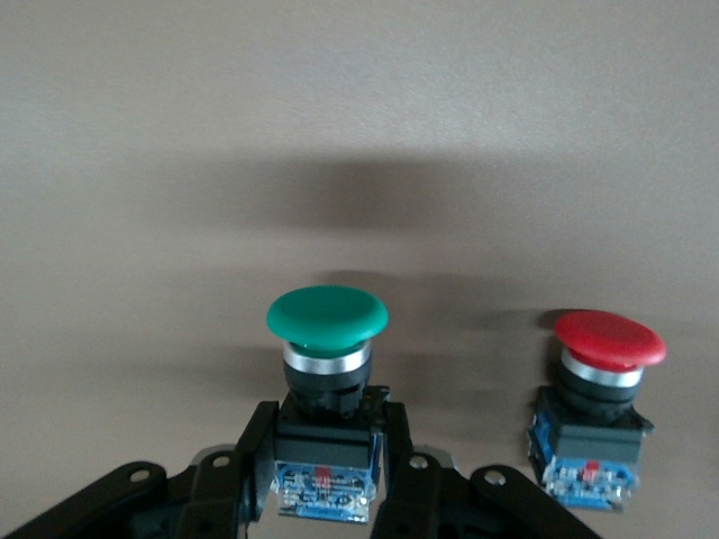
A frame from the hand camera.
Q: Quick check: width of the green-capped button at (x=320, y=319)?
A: 4cm.
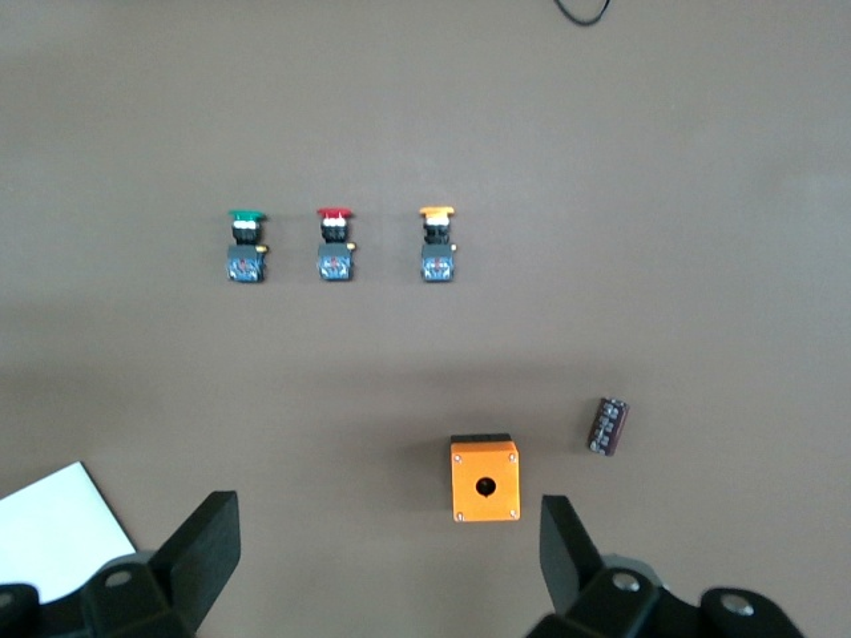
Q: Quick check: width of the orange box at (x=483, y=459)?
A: 7cm.
